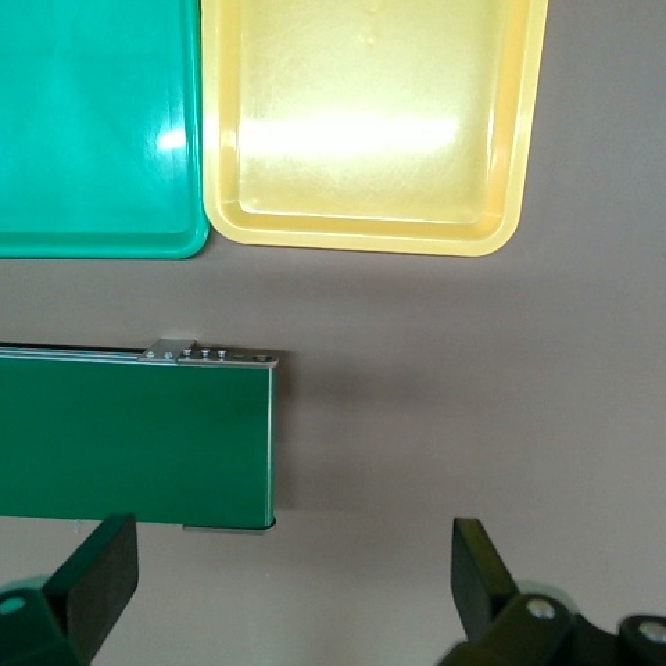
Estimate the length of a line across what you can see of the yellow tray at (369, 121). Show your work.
True size ≈ 26.4 cm
Edges: (204, 128), (530, 128)
Size in pixels = 530 - 204 = 326 px
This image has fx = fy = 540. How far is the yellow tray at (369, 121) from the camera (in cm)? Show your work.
Distance from the camera = focal length · true size / size in pixels = 540 · 26.4 / 326 = 43.7 cm
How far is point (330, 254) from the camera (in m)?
0.485
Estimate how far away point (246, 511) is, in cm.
47.7
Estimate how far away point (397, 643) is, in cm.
59.0
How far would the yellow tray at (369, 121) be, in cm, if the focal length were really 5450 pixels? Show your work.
Distance from the camera = focal length · true size / size in pixels = 5450 · 26.4 / 326 = 441.3 cm
